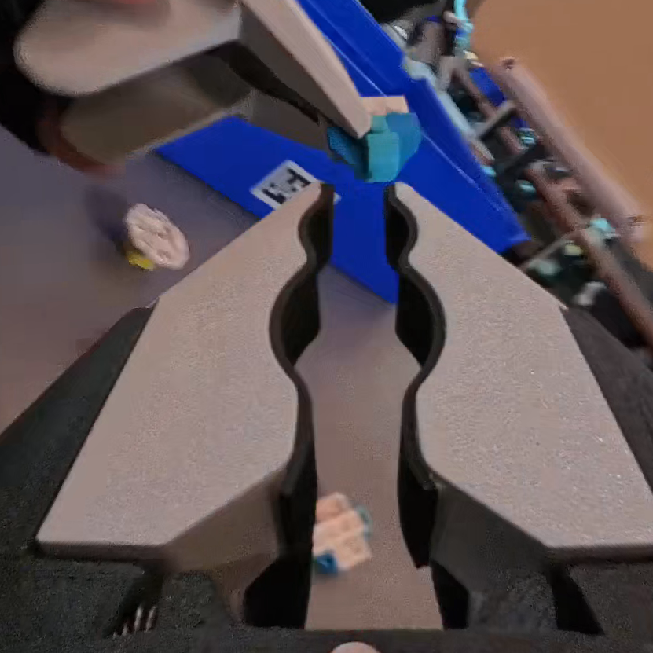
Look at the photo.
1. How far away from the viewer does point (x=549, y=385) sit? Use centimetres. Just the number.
8.2
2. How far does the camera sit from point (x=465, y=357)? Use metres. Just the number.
0.087
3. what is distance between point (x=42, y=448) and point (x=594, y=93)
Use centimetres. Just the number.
62.9
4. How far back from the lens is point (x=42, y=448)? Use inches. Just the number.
3.1
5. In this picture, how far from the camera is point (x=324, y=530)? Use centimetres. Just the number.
22.9
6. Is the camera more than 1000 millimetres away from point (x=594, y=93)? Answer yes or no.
No
